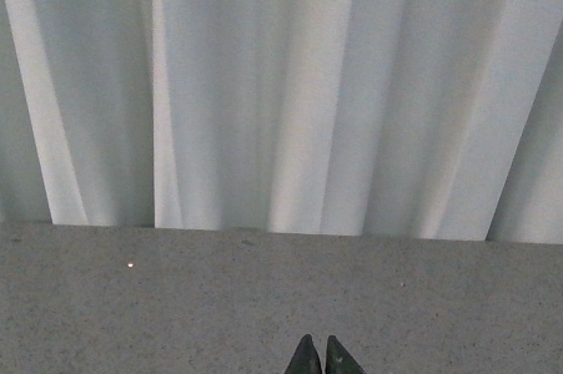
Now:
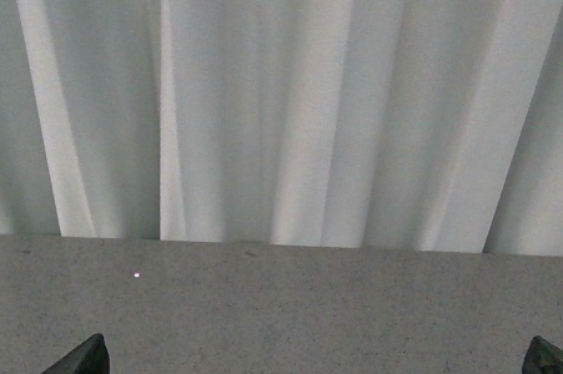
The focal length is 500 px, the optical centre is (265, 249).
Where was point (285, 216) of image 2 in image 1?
[283, 203]
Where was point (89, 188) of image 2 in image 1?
[80, 175]
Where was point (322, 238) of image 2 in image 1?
[321, 226]
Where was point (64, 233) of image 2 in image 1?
[55, 221]
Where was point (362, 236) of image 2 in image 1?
[362, 223]
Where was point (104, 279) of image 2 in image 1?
[96, 269]
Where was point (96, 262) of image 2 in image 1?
[89, 251]
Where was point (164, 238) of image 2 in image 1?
[158, 226]
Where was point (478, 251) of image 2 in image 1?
[481, 239]
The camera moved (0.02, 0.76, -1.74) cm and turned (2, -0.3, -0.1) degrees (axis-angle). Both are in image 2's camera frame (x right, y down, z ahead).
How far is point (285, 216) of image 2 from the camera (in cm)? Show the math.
In image 1: (283, 203)
Lens distortion: small
With the camera's turn undone = (283, 203) rotated by (-2, 0.3, 0.1) degrees = (286, 221)
Shift in y = 221 - 216 = 5 px, too small to triangulate
Depth by eye: about 64.6 cm
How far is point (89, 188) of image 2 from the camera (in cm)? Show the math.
In image 1: (80, 175)
Lens distortion: small
With the camera's turn undone = (80, 175) rotated by (-2, 0.3, 0.1) degrees = (84, 193)
Shift in x = 84 - 89 = -5 px, too small to triangulate
Depth by eye: about 61.8 cm
